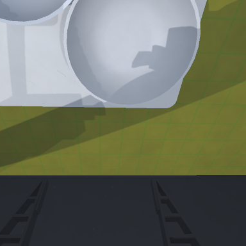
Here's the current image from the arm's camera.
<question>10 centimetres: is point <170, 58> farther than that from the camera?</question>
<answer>Yep.</answer>
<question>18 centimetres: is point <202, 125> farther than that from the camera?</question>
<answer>Yep.</answer>
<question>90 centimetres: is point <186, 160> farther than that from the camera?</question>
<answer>Nope.</answer>
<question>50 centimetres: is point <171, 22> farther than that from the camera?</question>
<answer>Nope.</answer>
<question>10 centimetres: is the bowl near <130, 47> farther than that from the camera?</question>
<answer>Yep.</answer>
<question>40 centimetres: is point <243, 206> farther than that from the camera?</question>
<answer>Yep.</answer>
